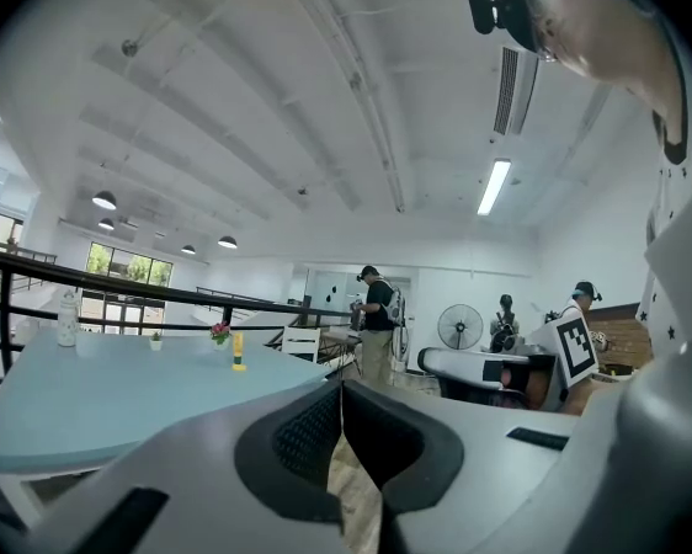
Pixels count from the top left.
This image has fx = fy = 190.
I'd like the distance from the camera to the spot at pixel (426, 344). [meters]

3.35 m.

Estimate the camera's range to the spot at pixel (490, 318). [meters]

2.96 m.

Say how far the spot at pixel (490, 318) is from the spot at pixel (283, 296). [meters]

4.94 m.

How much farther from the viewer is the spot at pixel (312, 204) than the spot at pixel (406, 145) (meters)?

2.42 m.

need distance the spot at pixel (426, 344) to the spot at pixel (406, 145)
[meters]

3.44 m.

